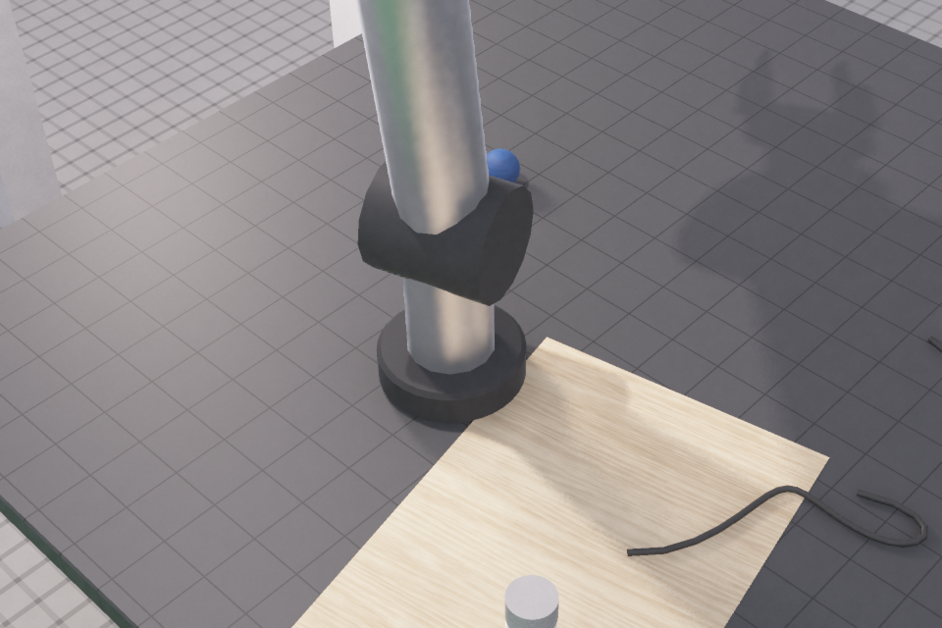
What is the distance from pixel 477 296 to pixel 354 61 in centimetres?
59.4

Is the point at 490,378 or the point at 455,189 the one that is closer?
the point at 455,189

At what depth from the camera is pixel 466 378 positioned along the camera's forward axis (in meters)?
1.195

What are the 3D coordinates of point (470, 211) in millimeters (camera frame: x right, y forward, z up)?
(0, 1084, 77)

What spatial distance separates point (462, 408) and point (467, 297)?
4.43 inches

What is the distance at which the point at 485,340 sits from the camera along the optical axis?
3.908 feet

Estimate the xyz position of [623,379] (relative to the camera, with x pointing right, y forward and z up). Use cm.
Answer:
(13.2, 123.9, -5.6)

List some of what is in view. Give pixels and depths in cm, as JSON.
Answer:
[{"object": "ball", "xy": [503, 165], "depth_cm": 141.1}]

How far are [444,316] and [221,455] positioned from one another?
21.9cm

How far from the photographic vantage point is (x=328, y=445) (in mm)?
1190

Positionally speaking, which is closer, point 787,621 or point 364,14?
point 364,14

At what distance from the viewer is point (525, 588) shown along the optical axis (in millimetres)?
798

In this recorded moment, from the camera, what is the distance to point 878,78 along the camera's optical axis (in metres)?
1.571

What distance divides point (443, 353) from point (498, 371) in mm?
51

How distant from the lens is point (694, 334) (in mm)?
1280

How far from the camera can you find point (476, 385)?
118.9cm

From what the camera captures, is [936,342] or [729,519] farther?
[936,342]

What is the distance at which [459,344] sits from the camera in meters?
1.178
